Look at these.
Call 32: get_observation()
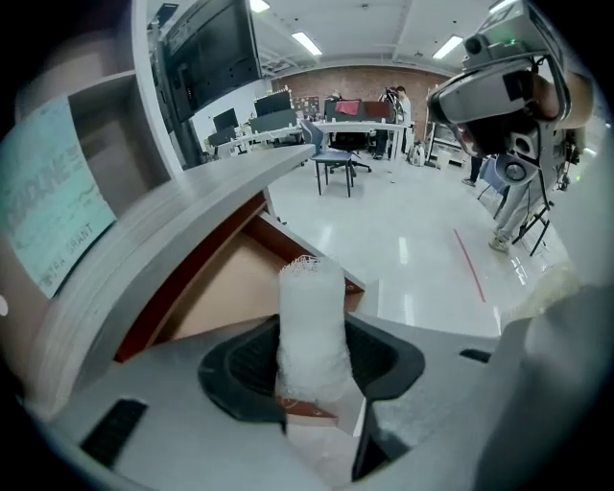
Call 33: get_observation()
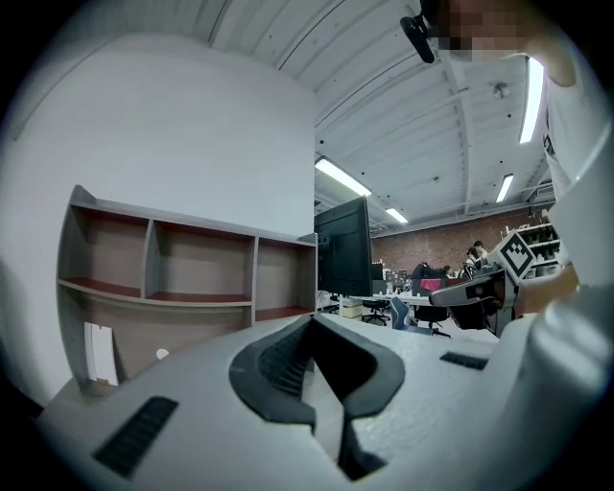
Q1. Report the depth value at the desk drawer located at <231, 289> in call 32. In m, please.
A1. approx. 0.16 meters

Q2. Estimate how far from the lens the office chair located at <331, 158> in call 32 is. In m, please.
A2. approx. 1.34 meters

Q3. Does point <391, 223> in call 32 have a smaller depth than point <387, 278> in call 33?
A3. yes

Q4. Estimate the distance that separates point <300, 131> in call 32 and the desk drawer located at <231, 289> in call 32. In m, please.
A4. approx. 2.33 meters

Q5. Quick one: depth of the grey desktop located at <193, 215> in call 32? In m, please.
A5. approx. 0.08 meters

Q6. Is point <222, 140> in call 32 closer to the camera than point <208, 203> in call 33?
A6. no

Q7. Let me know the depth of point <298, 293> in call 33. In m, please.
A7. approx. 0.66 meters

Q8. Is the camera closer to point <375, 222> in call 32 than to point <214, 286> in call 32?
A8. no

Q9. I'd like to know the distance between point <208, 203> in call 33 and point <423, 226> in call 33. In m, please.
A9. approx. 5.79 meters

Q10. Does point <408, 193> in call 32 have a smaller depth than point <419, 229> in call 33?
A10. yes

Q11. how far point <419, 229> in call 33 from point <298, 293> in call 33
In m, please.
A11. approx. 5.44 meters

